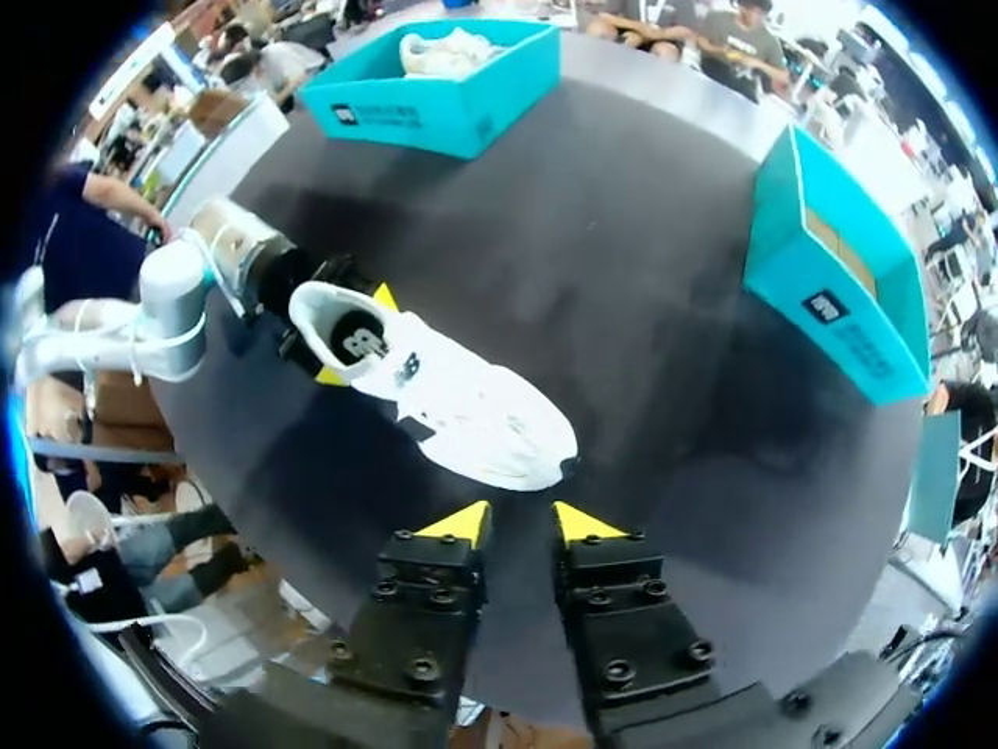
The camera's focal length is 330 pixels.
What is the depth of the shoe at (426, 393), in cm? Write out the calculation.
Real size ≈ 8.3 cm
Edges: (405, 429), (456, 343)
Size in the image = √((456 − 405)² + (429 − 343)²) = 100 px
Depth = focal length × real size / size in the image = 330 × 8.3 / 100 = 27.4 cm
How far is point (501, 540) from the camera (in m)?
0.31
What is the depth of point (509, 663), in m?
0.28
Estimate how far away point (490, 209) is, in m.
0.37
